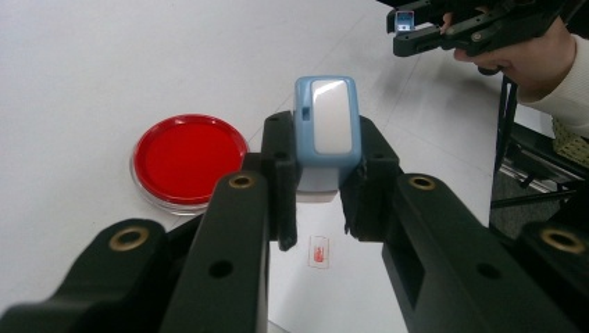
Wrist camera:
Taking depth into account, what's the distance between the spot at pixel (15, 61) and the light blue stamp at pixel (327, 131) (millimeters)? about 295 mm
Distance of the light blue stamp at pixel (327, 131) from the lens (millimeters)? about 89 mm
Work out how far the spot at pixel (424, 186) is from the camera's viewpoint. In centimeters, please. about 7.7 cm
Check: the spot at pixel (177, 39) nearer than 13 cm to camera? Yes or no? no
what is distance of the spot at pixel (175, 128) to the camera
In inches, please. about 8.7 in
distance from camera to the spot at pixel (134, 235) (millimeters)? about 62 mm
